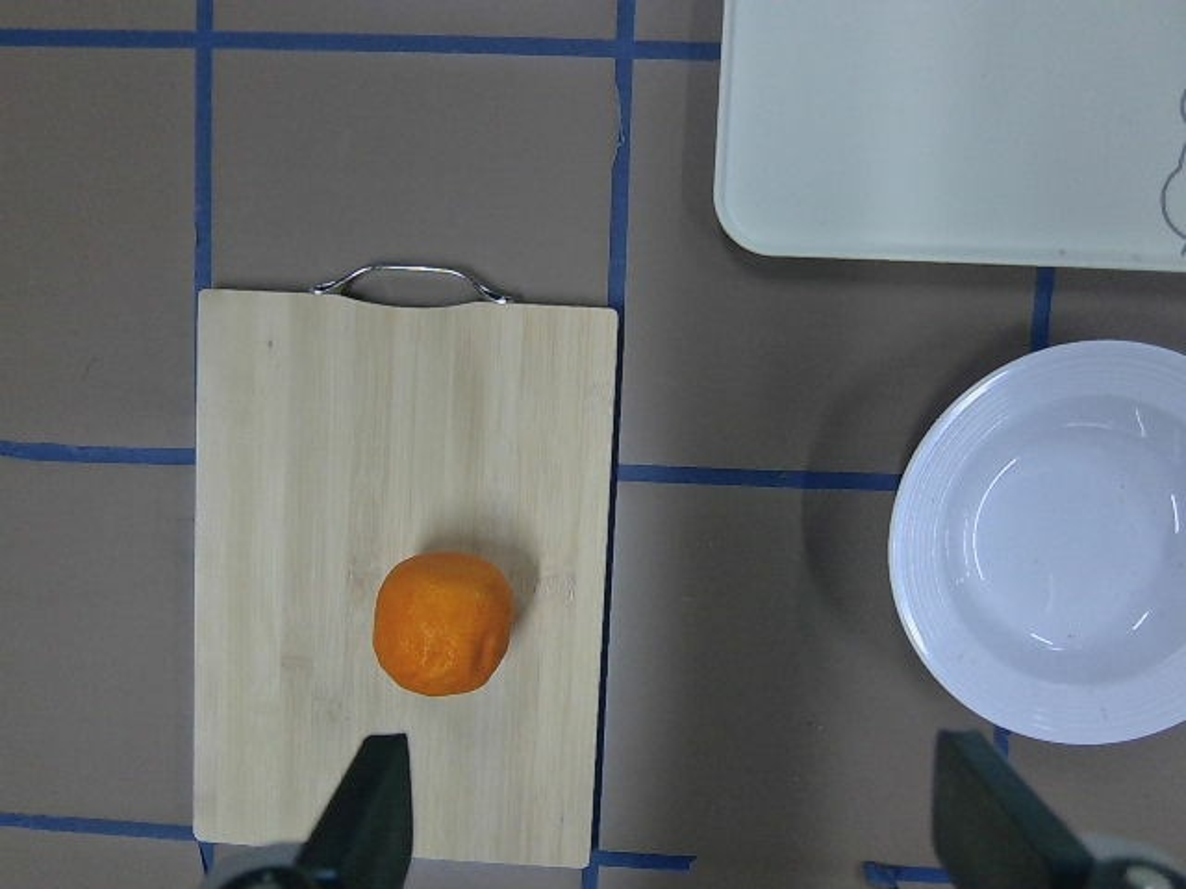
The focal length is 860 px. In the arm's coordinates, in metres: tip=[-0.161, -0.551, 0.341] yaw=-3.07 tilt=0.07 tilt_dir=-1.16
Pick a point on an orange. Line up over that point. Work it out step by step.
Orange: pixel (445, 623)
Going straight down, the gripper lands at: (638, 518)
Offset right in the picture ≈ -0.098 m
Offset up in the picture ≈ -0.040 m
Picture right, in the arm's axes = (cos(yaw), sin(yaw)) = (cos(-3.07), sin(-3.07)) = (-0.997, -0.072)
Picture up, in the arm's axes = (-sin(yaw), cos(yaw)) = (0.072, -0.997)
Move = offset right × picture right + offset up × picture up = -0.098 × (-0.997, -0.072) + (-0.040) × (0.072, -0.997) = (0.095, 0.047) m
New position = tip + move = (-0.161, -0.551) + (0.095, 0.047) = (-0.066, -0.504) m
Length of the move = √(0.095² + 0.047²) = 0.106 m
Already lined up (within 0.02 m)? 0.106 ≥ 0.02, so no
